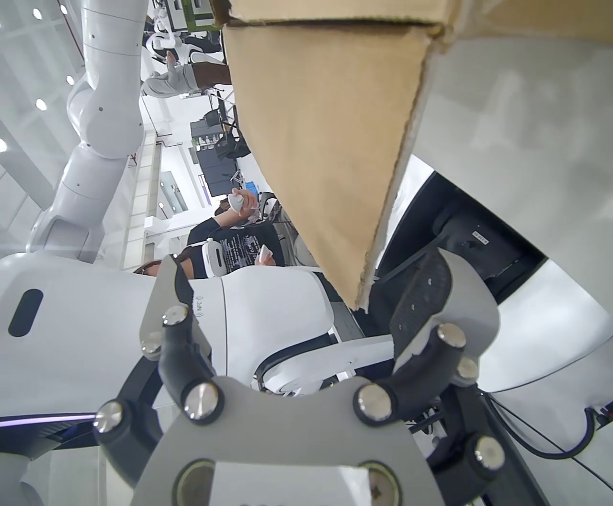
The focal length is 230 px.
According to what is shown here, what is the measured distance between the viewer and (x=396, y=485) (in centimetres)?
4.5

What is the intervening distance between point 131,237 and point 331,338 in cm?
719.8

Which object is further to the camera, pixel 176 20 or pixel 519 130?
pixel 176 20

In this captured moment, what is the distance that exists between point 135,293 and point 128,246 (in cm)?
700.2

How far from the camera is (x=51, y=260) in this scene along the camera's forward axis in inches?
13.45

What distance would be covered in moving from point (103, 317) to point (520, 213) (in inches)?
19.43

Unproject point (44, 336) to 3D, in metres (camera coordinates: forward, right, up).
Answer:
(0.270, -0.319, -0.113)

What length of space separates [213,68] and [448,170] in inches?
108.05

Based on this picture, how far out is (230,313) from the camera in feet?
1.22

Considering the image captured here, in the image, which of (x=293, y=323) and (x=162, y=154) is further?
(x=162, y=154)

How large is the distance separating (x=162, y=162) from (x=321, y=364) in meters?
7.24

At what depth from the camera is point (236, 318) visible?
0.37m

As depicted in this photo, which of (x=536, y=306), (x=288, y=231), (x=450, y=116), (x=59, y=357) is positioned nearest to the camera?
(x=450, y=116)

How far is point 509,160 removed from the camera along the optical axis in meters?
0.17

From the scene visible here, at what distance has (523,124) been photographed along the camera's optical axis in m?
0.15

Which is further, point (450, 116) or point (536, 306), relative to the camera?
point (536, 306)

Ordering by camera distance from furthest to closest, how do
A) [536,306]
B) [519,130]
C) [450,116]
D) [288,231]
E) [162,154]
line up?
1. [162,154]
2. [288,231]
3. [536,306]
4. [450,116]
5. [519,130]

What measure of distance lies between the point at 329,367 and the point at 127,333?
33.5 cm

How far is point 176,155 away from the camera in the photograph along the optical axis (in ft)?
20.11

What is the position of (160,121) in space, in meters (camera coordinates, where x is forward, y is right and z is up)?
(5.809, -3.562, 3.259)

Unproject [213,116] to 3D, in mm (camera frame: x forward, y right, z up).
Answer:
(3495, -1302, 2015)

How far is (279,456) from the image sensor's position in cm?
4.9

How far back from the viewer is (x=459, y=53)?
0.559ft
